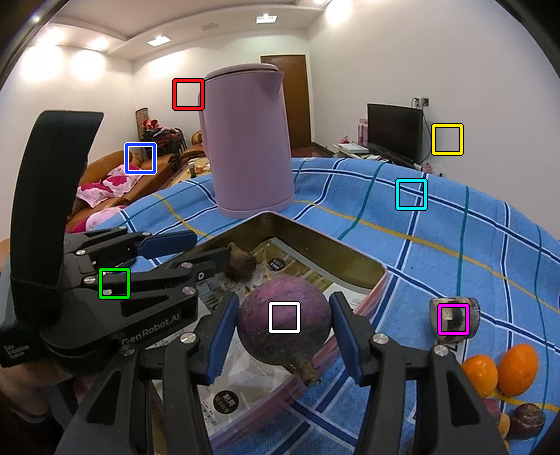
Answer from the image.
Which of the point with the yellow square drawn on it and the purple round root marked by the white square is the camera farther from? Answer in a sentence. Of the point with the yellow square drawn on it and the purple round root marked by the white square, the more distant from the viewpoint is the point with the yellow square drawn on it.
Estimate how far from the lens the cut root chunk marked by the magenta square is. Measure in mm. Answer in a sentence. The photo places the cut root chunk marked by the magenta square at a depth of 116 mm.
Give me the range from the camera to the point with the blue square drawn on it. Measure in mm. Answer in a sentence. From where the picture was taken, the point with the blue square drawn on it is about 2892 mm away.
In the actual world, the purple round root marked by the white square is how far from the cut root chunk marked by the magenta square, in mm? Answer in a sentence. Taking depth into account, the purple round root marked by the white square and the cut root chunk marked by the magenta square are 133 mm apart.
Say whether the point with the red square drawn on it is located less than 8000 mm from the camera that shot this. Yes.
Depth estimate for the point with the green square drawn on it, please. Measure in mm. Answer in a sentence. Judging by eye, the point with the green square drawn on it is 84 mm from the camera.
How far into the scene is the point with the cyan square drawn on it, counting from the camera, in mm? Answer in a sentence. Along the camera's viewing axis, the point with the cyan square drawn on it is 273 mm out.
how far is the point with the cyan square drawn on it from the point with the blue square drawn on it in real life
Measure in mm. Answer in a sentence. In the real scene, the point with the blue square drawn on it and the point with the cyan square drawn on it are separated by 3945 mm, point to point.
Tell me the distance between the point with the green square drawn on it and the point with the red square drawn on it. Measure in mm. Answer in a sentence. Measured in 3D, the distance from the point with the green square drawn on it to the point with the red square drawn on it is 4539 mm.
